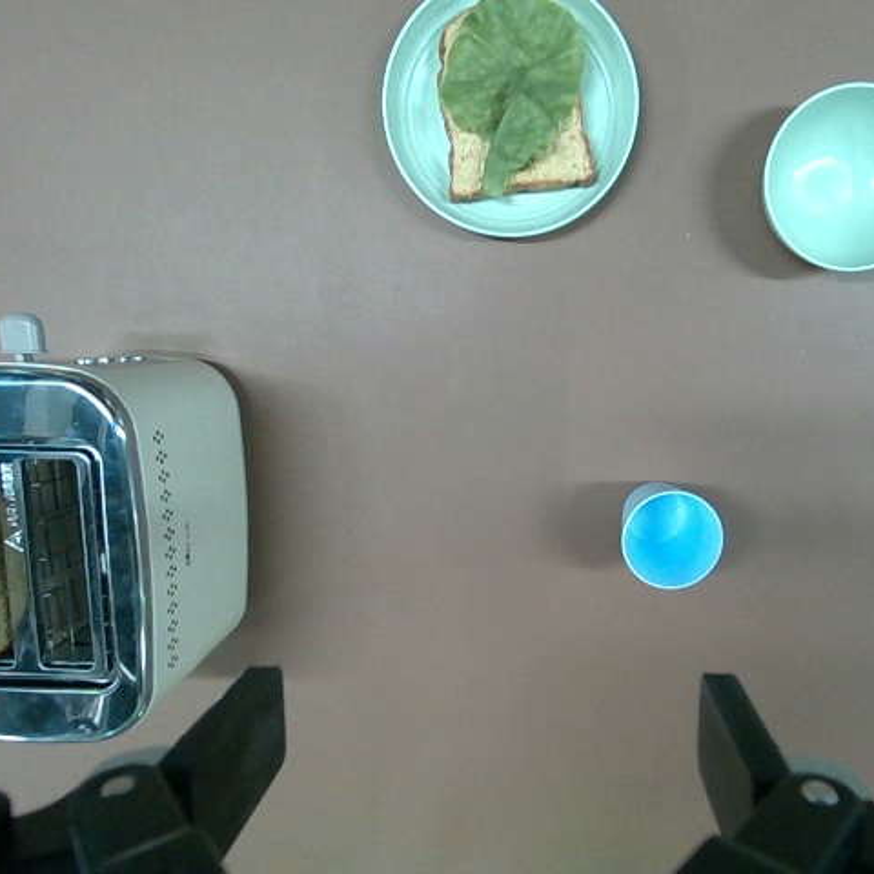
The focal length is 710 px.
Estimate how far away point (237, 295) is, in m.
0.592
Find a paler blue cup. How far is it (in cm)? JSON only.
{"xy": [670, 528], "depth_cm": 59.5}
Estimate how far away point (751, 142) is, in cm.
56.9
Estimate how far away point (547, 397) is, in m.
0.603
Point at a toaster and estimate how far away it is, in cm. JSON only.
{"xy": [108, 454], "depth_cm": 43.4}
